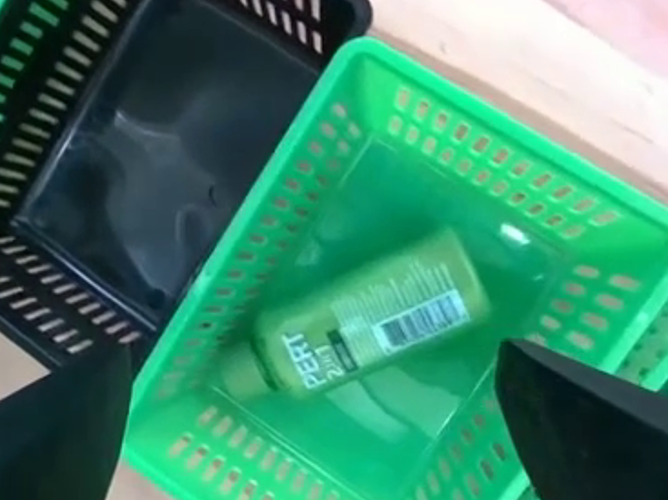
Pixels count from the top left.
> How far forward must the end effector still travel before its fingertips come level with the green basket at pixel x=603, y=242 (cm)? Answer in a sentence.
The green basket at pixel x=603, y=242 lies ahead of the gripper tips, along the gripper axis, by 8.2 centimetres.
> Is the green bottle at pixel x=366, y=339 on the left or right of the gripper as seen in the photo? Answer in a sentence.
The side of the gripper that the green bottle at pixel x=366, y=339 is on is the right.
> Looking at the image, how far left or right of the fingertips is the green basket at pixel x=603, y=242 (cm)? Answer in a sentence.
The arm's lateral step to align the jaws with the green basket at pixel x=603, y=242 is 9.4 centimetres to the right.
> What forward advance puts the fingertips level with the green bottle at pixel x=366, y=339 (cm)? Answer in a sentence.
Looking down the gripper's axis, the fingertips are behind the green bottle at pixel x=366, y=339 by 8.7 centimetres.
